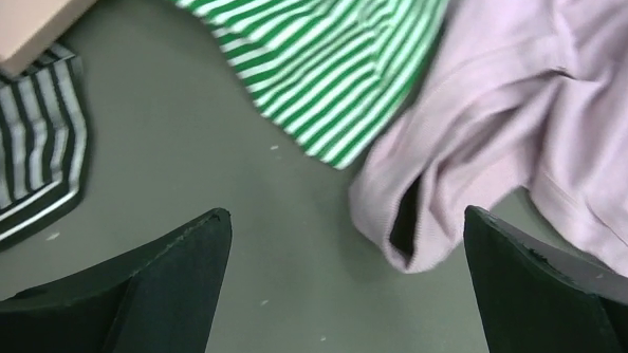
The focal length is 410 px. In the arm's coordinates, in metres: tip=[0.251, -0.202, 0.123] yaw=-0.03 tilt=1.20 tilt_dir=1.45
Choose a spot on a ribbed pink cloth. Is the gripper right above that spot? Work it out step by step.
Ribbed pink cloth: pixel (547, 97)
Going straight down, the gripper lands at: (308, 250)
Error right in the picture: about 0.148 m
Error up in the picture: about 0.097 m
Picture right, in the arm's axes = (cos(yaw), sin(yaw)) = (cos(-0.03), sin(-0.03)) = (1.000, -0.030)
Picture up, in the arm's axes = (-sin(yaw), cos(yaw)) = (0.030, 1.000)
Move = error right * picture right + error up * picture up = 0.148 * (1.000, -0.030) + 0.097 * (0.030, 1.000) = (0.151, 0.093) m
Target = tip + move = (0.251, -0.202) + (0.151, 0.093) = (0.402, -0.109) m
Length of the move = sqrt(0.151^2 + 0.093^2) = 0.177 m
Lined up (within 0.02 m)? 0.177 >= 0.02, so no
